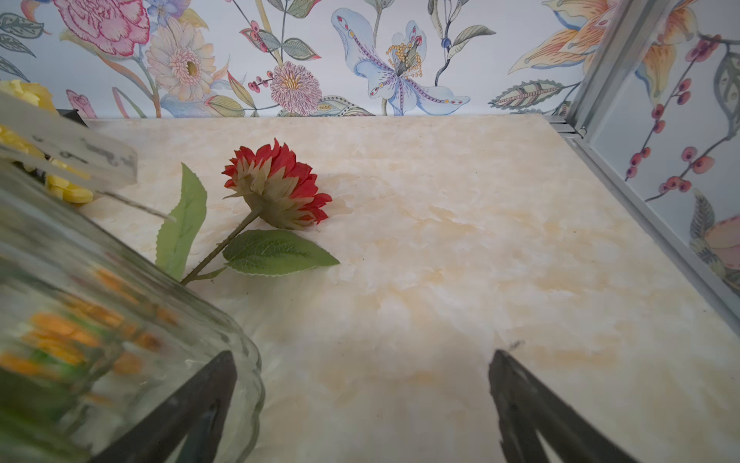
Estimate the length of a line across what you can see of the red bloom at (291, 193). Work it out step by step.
True size: about 9.5 cm
Edge pixels: (236, 156), (327, 217)
Size in pixels = sqrt((327 - 236)^2 + (217 - 156)^2) = 110 px
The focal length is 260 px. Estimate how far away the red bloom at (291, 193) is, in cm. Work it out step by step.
Distance = focal length * true size / size in pixels = 260 * 9.5 / 110 = 22.5 cm
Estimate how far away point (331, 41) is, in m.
0.396
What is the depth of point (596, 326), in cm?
17.9
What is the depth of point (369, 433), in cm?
14.6
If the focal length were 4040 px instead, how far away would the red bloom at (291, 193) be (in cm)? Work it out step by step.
Distance = focal length * true size / size in pixels = 4040 * 9.5 / 110 = 348.9 cm
